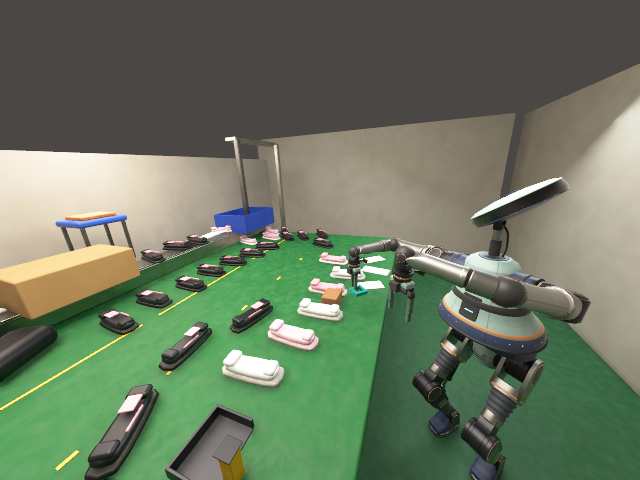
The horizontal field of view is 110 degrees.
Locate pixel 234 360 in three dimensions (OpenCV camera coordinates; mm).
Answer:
(-365, 514, 966)

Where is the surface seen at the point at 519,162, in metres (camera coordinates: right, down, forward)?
(3.030, -1.177, 3.440)

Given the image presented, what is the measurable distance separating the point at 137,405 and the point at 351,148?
4.260m

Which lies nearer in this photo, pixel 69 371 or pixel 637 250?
pixel 69 371

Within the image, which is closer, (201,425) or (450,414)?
(201,425)

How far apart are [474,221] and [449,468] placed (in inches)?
52.78

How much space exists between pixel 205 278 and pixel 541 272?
12.122ft

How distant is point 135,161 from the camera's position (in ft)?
8.335

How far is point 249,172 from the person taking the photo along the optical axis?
4.360 meters

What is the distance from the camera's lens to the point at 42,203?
191.4 cm

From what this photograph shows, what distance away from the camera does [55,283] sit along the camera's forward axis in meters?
1.268

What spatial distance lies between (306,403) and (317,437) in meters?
0.122

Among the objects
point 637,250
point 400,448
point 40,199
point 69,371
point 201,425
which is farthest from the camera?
point 40,199

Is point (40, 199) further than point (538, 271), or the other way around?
point (538, 271)

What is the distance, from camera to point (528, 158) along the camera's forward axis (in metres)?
3.185

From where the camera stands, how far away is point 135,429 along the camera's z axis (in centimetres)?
75.9

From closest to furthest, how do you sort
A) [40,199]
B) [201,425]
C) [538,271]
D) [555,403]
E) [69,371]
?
[201,425], [69,371], [555,403], [40,199], [538,271]

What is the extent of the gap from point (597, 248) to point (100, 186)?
462.9 centimetres

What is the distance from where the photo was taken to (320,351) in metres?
1.088

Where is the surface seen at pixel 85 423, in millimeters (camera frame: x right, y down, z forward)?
(-844, 661, 815)

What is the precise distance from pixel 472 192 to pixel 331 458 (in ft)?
13.692

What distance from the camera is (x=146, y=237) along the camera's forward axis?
2701mm

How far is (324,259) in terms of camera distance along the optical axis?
210.2 centimetres
